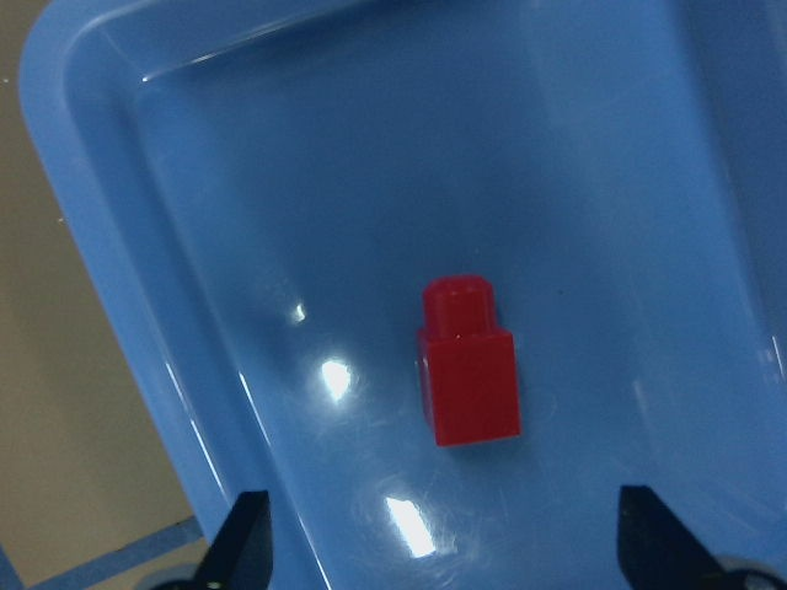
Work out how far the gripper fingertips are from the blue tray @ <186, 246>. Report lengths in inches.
I'd put it at 5.1 inches.
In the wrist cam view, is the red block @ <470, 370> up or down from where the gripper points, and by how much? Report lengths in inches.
Nudge it 1.1 inches up.
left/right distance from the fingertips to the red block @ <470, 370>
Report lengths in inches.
Estimate: 0.5 inches right.
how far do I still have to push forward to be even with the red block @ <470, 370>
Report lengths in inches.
1.7 inches more.
